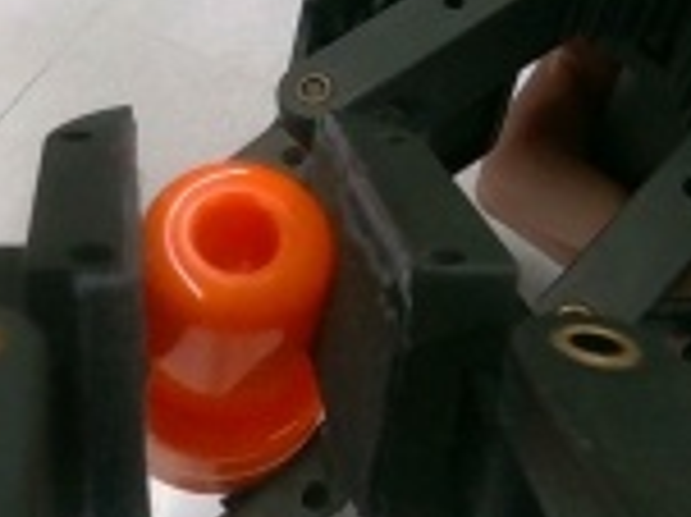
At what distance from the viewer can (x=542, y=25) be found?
0.153 m

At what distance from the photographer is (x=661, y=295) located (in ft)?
0.405

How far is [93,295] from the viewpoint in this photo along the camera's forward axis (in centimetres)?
7.4

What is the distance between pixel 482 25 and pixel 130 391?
8.6 centimetres

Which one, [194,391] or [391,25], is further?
[391,25]

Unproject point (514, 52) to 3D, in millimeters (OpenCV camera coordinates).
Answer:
(24, -30, 154)

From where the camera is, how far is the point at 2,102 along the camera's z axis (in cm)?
24.3

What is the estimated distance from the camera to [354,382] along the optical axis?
0.090 metres

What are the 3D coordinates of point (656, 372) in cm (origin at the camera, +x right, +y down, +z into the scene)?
(2.1, 0.8, 7.5)

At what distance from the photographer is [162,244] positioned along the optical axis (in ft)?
0.305

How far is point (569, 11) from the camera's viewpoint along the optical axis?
0.154 m

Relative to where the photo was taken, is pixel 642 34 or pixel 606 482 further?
pixel 642 34

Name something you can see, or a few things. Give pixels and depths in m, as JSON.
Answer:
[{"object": "orange stamp", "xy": [235, 317], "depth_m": 0.092}]

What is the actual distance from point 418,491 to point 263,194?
0.031 m

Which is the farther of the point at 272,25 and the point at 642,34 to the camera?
the point at 272,25

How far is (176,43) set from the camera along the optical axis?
0.282 meters
